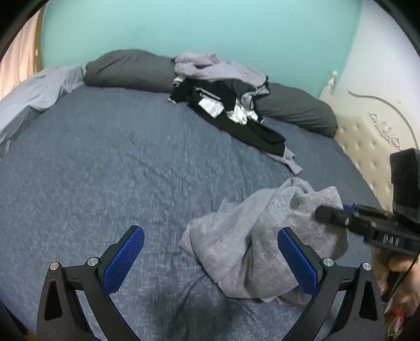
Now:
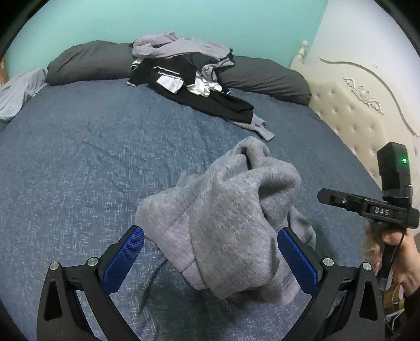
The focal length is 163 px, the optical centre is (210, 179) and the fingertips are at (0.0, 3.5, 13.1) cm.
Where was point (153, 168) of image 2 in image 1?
[197, 192]
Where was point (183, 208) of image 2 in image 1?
[224, 230]
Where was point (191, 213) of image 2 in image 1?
[231, 234]
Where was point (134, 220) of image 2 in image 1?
[181, 237]
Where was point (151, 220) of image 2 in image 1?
[197, 238]
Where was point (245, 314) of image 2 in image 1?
[262, 325]
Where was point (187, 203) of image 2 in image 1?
[228, 226]
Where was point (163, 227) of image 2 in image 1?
[206, 245]
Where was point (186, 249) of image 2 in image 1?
[223, 263]
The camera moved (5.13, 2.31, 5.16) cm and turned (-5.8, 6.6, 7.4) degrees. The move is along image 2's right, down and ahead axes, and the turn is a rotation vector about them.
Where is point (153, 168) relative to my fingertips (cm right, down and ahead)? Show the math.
Match in image 1: (197, 192)
Lens distortion: too large to triangulate
Estimated depth: about 35.3 cm
Right of the camera: about -13.0 cm
Down from the camera: about -2.5 cm
From the fingertips = (right, down, depth) - fingertips = (-13.0, -2.5, 35.3) - (0.0, 3.5, 13.1) = (-13.0, -6.0, 22.2) cm
Would closing now pinch that exact spot? no
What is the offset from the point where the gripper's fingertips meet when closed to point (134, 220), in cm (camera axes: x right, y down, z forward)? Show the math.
Match in image 1: (181, 237)
Lens distortion: too large to triangulate
Estimated depth: about 26.0 cm
Right of the camera: about -13.5 cm
Down from the camera: about 7.3 cm
From the fingertips = (right, down, depth) - fingertips = (-13.5, 7.3, 26.0) - (0.0, 3.5, 13.1) = (-13.5, 3.8, 12.9) cm
Would closing now pinch that exact spot? no
